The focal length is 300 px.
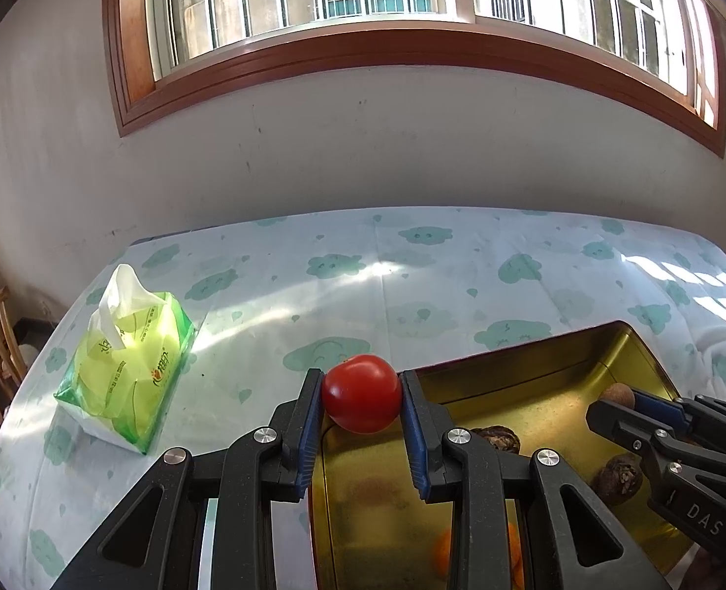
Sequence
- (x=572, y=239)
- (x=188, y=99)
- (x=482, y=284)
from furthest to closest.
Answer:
(x=188, y=99), (x=572, y=239), (x=482, y=284)

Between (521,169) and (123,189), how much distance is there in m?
0.908

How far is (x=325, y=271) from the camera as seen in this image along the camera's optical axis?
1.063ft

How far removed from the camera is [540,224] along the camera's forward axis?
38.1 cm

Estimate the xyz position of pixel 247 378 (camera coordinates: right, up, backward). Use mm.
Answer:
(-91, -66, -222)

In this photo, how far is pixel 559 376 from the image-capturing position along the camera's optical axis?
194 mm

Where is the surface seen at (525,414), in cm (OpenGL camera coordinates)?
(11.3, -8.3, -17.7)

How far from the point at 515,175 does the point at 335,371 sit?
0.536 metres

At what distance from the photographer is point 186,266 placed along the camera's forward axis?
1.193 ft

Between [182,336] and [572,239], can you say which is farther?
[572,239]

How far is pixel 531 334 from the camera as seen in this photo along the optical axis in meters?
0.234

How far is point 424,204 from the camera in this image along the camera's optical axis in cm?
54.4

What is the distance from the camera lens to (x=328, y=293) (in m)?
0.296

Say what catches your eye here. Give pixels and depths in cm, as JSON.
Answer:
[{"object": "red tomato", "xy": [362, 393], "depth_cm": 10.1}, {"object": "gold tin tray", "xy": [546, 375], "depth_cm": 19.5}, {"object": "green tissue pack", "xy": [128, 375], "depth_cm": 16.8}]

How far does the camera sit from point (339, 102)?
17.33 inches

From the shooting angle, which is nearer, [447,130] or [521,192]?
[447,130]

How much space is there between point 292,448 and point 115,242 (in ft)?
3.112

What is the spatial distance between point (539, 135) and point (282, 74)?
1.524 feet
